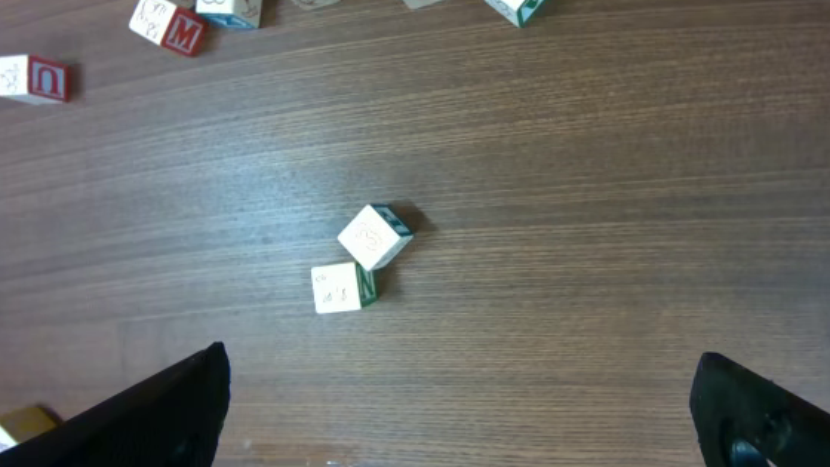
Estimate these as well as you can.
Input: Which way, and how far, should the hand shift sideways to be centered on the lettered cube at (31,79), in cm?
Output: Left: 32.1cm
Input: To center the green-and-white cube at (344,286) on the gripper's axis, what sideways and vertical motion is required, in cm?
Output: Left: 7.3cm, down: 10.1cm
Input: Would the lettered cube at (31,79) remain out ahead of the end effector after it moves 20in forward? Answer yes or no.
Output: No
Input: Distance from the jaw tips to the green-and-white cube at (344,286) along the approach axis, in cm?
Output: 17.5cm
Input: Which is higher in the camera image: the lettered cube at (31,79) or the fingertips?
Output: The lettered cube at (31,79)
